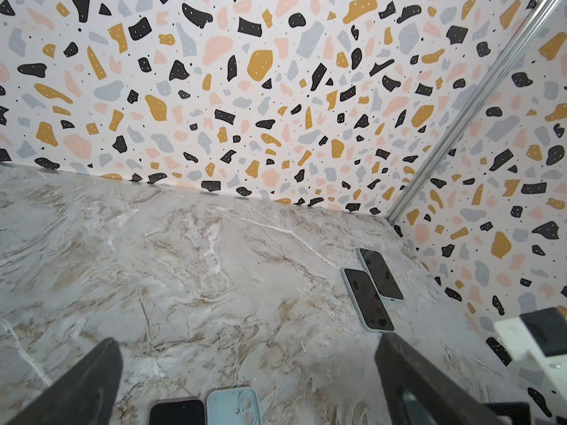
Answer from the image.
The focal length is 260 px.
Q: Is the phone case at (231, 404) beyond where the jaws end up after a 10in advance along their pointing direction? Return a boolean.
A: false
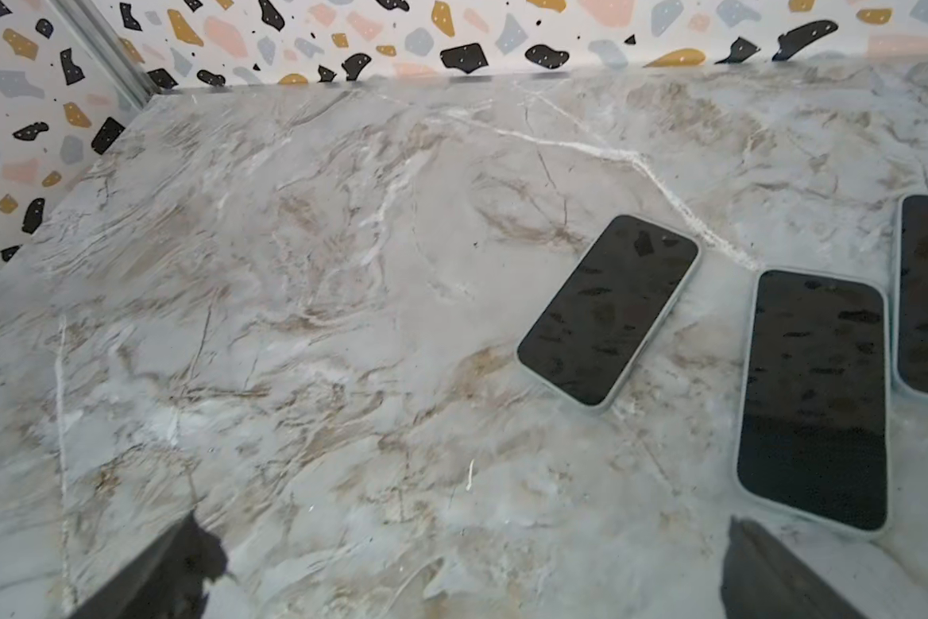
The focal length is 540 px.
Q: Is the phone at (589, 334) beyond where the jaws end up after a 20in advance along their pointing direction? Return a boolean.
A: false
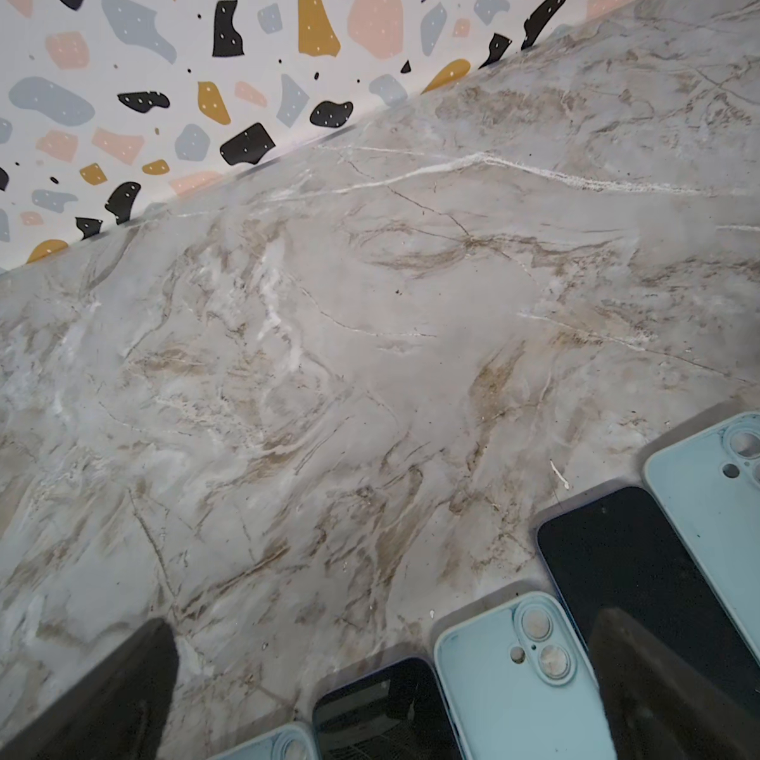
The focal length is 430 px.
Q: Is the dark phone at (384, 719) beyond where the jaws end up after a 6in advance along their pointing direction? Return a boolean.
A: false
